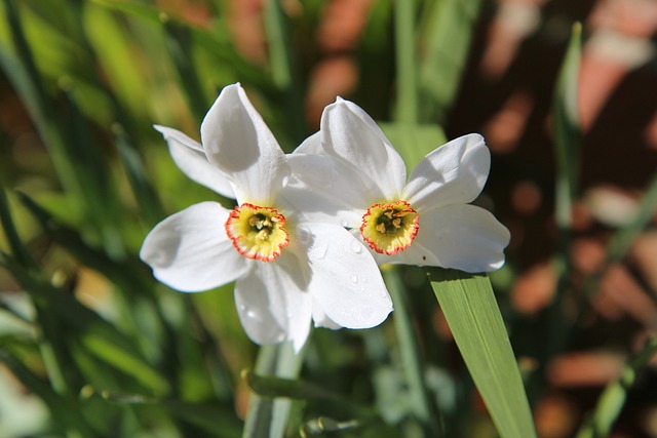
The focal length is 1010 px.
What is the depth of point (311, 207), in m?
0.233
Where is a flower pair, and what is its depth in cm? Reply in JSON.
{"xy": [318, 220], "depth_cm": 23.4}
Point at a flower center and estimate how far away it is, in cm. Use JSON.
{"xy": [257, 232], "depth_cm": 24.7}
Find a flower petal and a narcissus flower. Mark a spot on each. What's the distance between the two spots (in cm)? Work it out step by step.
Flower petal: at (243, 148), depth ≈ 23.0 cm
Narcissus flower: at (261, 236), depth ≈ 24.4 cm
Difference across the image ≈ 2.1 cm
Depth difference = 24.4 - 23.0 = 1.4 cm
Straight-line distance = sqrt(difference across the image^2 + depth difference^2) = sqrt(2.1^2 + 1.4^2) = 2.5 cm
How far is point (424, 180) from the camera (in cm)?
23.0
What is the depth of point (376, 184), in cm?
23.3
